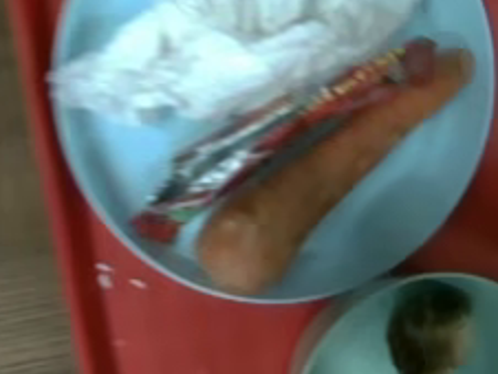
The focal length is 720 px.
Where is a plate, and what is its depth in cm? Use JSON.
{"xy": [395, 207], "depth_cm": 31.5}
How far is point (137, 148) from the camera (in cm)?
28.9
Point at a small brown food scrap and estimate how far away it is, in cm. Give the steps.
Location: (428, 324)
Edges: (388, 336), (470, 336)
Apparent size = 470 - 388 = 82 px
Physical size ≈ 3.3 cm
Depth = focal length × physical size / apparent size = 720 × 3.3 / 82 = 29.0 cm
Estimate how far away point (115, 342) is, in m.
0.308
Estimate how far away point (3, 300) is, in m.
0.301
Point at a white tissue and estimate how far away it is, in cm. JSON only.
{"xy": [247, 31], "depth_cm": 28.2}
